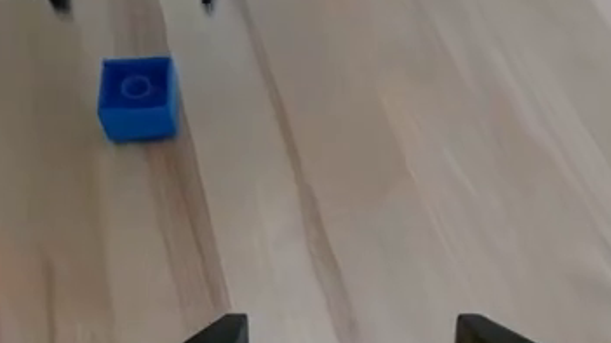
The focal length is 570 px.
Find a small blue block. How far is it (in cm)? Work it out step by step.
Location: (138, 100)
Edge pixels: (134, 58), (140, 139)
Size in the image = sqrt((140 - 134)^2 + (139 - 58)^2) = 81 px
Real size: about 3.7 cm
Depth = focal length * real size / size in the image = 570 * 3.7 / 81 = 26.0 cm
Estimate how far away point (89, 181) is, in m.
0.254
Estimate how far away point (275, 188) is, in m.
0.254
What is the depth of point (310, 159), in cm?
26.2
